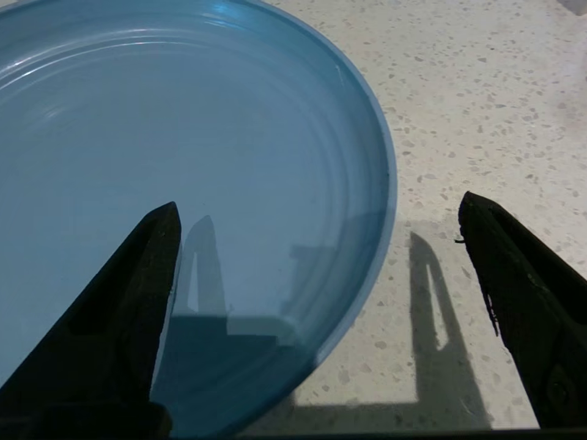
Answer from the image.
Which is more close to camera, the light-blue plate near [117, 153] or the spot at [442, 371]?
The nearer to the camera, of the light-blue plate near [117, 153] and the spot at [442, 371], is the spot at [442, 371].
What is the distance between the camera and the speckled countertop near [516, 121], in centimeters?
The camera sees the speckled countertop near [516, 121] at a depth of 19.1 cm.
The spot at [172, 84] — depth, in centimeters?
From the viewpoint of this photo, the spot at [172, 84] is 18.8 cm away.
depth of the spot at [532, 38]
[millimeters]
The distance from the camera to the spot at [532, 38] is 221 mm.
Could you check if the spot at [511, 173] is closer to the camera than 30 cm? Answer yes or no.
yes
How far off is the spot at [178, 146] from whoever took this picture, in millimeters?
In this image, the depth of the spot at [178, 146] is roughly 175 mm.
